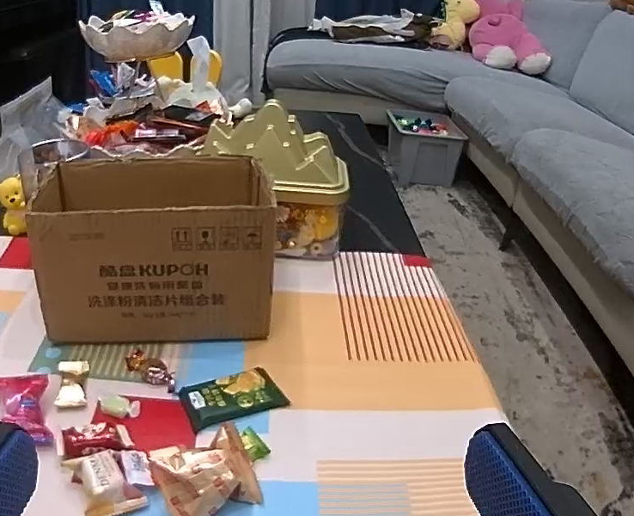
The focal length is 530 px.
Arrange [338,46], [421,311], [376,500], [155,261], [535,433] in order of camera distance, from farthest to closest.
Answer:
[338,46] > [535,433] > [421,311] > [155,261] > [376,500]

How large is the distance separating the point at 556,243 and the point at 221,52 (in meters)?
2.09

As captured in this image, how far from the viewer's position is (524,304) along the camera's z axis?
1366 mm

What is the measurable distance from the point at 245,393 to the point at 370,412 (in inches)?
4.60

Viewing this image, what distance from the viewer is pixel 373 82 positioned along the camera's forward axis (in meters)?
2.07

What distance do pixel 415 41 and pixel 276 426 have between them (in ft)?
7.52

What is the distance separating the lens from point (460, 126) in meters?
1.97

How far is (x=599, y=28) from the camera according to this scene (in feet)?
6.30

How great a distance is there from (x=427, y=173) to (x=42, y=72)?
1.75m

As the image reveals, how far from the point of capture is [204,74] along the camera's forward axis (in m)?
1.03

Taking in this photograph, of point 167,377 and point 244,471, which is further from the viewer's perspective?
point 167,377

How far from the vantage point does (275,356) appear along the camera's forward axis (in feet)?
1.73

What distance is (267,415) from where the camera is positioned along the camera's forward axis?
45.8 centimetres

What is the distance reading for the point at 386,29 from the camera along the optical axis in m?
2.24

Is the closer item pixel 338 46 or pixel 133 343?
pixel 133 343

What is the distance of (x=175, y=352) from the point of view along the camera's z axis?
1.692 feet

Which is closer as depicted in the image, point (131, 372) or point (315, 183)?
point (131, 372)

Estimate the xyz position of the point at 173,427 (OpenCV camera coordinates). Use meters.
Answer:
(-0.122, 0.148, 0.431)

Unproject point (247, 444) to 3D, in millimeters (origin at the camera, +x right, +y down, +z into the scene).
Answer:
(-54, 151, 409)

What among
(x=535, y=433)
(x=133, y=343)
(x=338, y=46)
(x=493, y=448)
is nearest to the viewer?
(x=493, y=448)

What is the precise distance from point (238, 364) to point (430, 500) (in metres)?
0.23

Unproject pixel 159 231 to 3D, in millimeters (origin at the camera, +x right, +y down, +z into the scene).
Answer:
(-138, -23, 451)

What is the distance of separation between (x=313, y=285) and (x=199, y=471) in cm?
32.9
